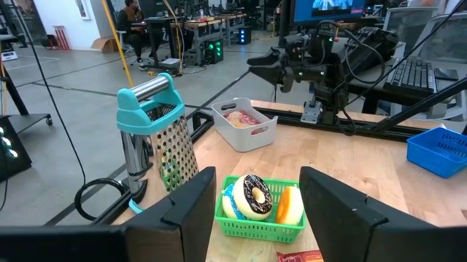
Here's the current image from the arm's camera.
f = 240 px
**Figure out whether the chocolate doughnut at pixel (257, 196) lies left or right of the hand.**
Right.

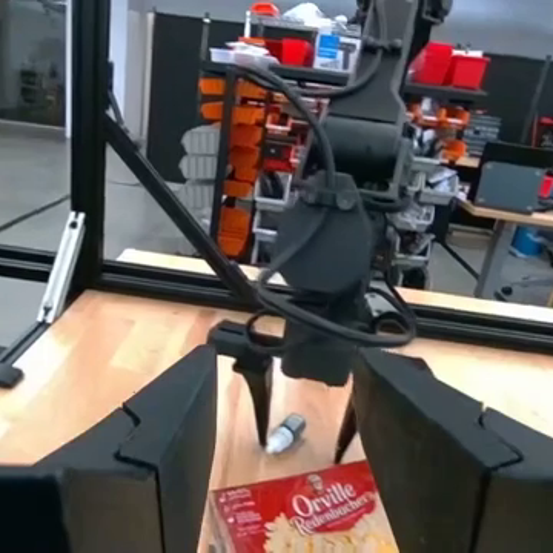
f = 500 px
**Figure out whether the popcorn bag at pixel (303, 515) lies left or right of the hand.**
Right.

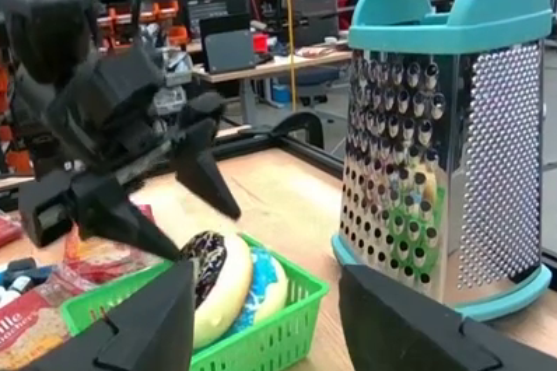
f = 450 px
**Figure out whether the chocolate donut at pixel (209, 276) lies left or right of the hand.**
Left.

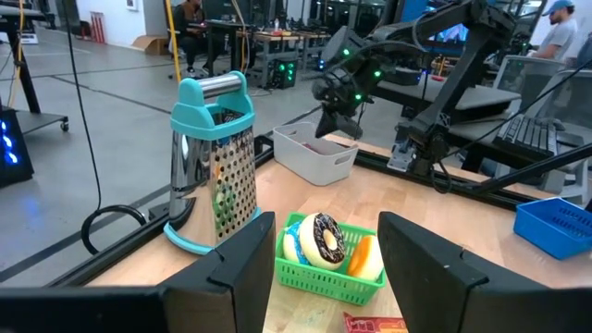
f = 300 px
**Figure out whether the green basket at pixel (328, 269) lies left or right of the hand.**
Right.

